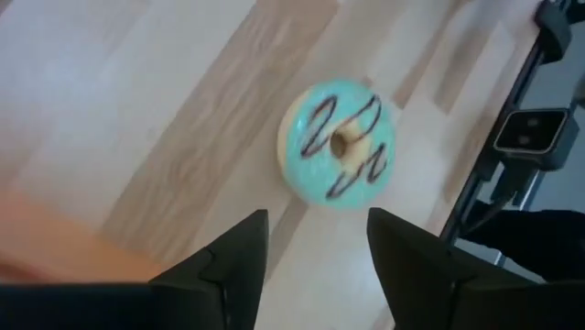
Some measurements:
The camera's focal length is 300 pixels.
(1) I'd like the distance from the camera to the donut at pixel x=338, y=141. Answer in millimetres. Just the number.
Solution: 194
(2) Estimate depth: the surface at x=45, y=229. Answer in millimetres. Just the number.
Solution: 149
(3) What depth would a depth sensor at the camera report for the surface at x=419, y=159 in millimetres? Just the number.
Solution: 245
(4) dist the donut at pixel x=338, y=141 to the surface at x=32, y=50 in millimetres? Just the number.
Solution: 169
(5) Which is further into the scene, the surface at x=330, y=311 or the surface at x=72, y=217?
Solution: surface at x=330, y=311
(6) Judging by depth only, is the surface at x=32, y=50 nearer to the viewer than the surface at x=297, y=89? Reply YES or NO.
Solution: YES
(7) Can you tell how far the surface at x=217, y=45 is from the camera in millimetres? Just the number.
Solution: 178
